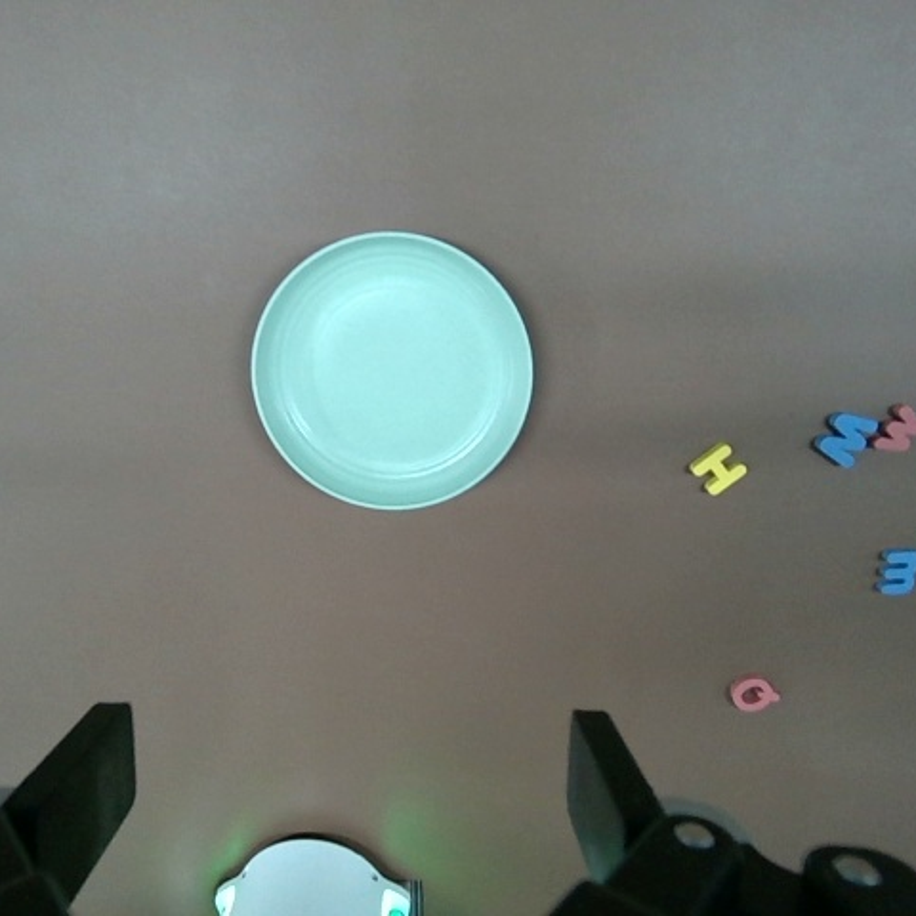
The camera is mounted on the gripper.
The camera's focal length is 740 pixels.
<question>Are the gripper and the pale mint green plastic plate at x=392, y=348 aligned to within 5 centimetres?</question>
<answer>No</answer>
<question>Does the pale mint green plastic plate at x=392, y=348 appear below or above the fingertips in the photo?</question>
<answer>Above</answer>
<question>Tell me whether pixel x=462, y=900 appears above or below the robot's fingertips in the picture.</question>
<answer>Below</answer>
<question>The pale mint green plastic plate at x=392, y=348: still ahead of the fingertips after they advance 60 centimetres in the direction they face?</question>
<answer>No</answer>
